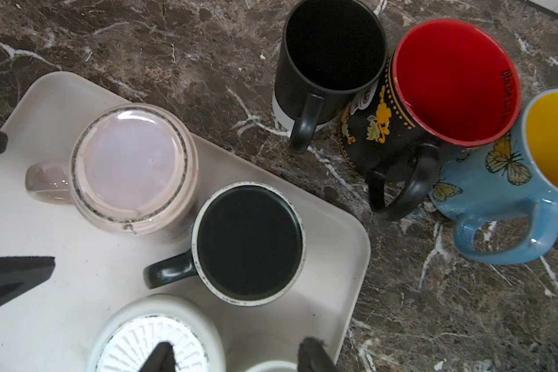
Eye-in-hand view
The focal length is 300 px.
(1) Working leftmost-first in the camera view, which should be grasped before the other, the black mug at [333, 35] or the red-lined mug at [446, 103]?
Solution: The black mug
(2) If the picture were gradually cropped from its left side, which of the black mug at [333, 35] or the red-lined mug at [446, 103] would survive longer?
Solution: The red-lined mug
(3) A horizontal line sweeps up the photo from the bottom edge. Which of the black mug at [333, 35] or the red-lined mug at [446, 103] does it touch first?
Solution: The red-lined mug
